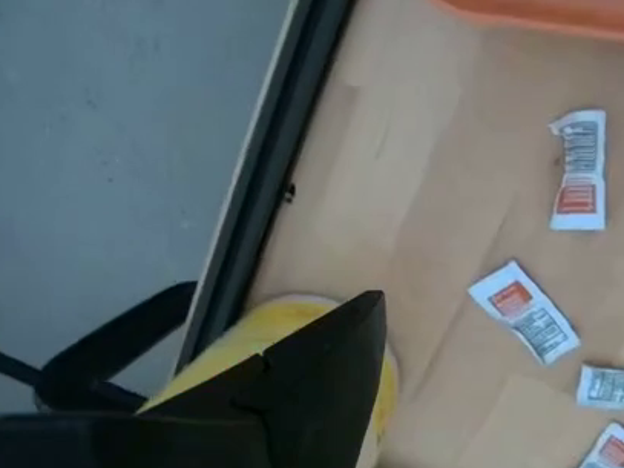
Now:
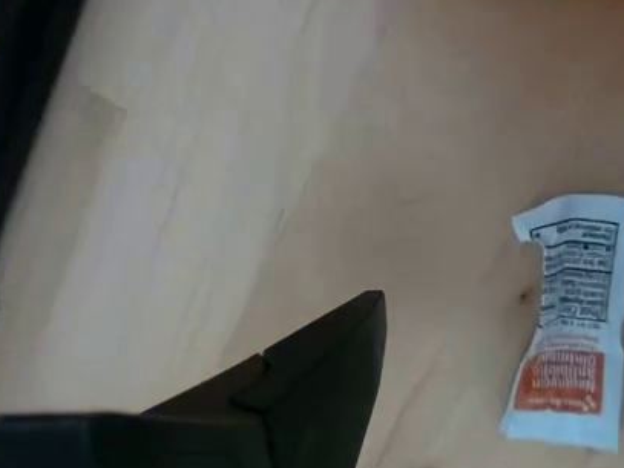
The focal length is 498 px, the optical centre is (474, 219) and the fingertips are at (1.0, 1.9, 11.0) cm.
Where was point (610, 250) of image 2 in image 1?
[594, 135]
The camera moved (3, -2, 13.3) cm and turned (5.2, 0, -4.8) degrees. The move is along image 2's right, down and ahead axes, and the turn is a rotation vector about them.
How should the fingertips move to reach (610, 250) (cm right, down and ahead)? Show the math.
In image 1: (594, 135)
Lens distortion: small
Corrected for the turn = (594, 135) rotated by (-5.2, 0, 4.8) degrees = (597, 191)
Parallax in y = 191 - 250 = -59 px
Pixels from centre = 191 - 219 = -28 px
Depth = (focal length × move down - pixels from centre × move ahead) / parallax = (498 × (-2) - (-28) × 13.3) / (-59) = (-996 - (-372.4)) / (-59) = -623.6 / (-59) = 10.6 cm
Right of the camera = (x - centre x) × depth / focal length = (610 - 474) × 10.6 / 498 = 2.9 cm
Down from the camera = (y - centre y) × depth / focal length = (250 - 219) × 10.6 / 498 = 0.7 cm
From the fingertips = (right, down, depth) - fingertips = (2.9, 0.7, 10.6) - (1.0, 1.9, 11.0) = (1.9, -1.2, -0.4) cm
If I closed now, would that point be between the fingertips? maybe
